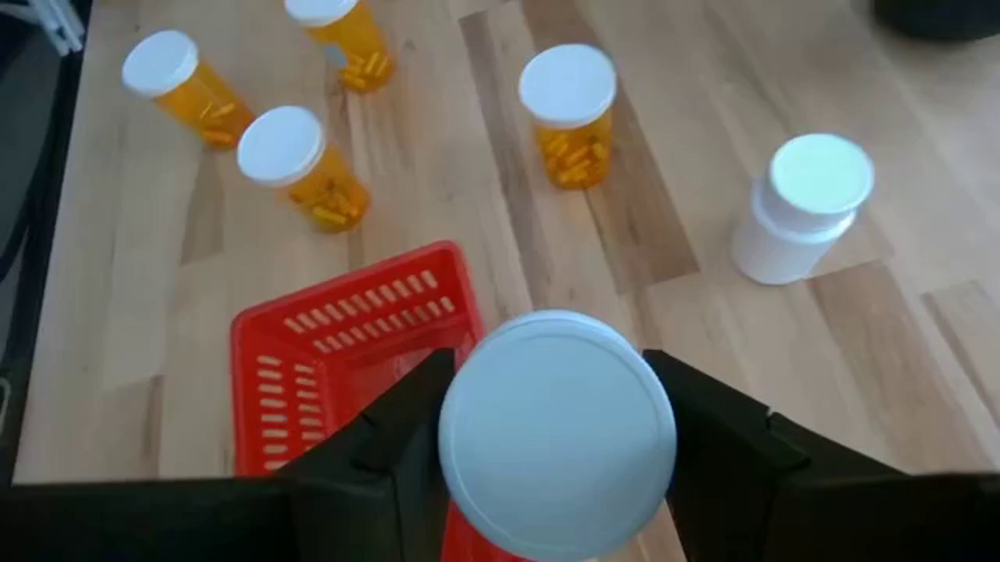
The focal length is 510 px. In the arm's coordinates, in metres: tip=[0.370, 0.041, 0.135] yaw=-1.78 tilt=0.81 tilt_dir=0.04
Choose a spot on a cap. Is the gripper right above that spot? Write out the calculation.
Cap: at (557, 430)
Where the gripper would land: (558, 366)
Offset right in the image: about 0.004 m
Offset up in the image: about -0.017 m
Image right, in the arm's axes = (cos(yaw), sin(yaw)) = (cos(-1.78), sin(-1.78)) = (-0.208, -0.978)
Image up, in the arm's axes = (-sin(yaw), cos(yaw)) = (0.978, -0.208)
Move = offset right * image right + offset up * image up = 0.004 * (-0.208, -0.978) + (-0.017) * (0.978, -0.208) = (-0.017, 0.000) m
New position = tip + move = (0.370, 0.041) + (-0.017, 0.000) = (0.353, 0.041) m
Distance to move = sqrt((-0.017)^2 + 0.000^2) = 0.017 m
Lined up (within 0.02 m)? 0.017 < 0.02, so yes
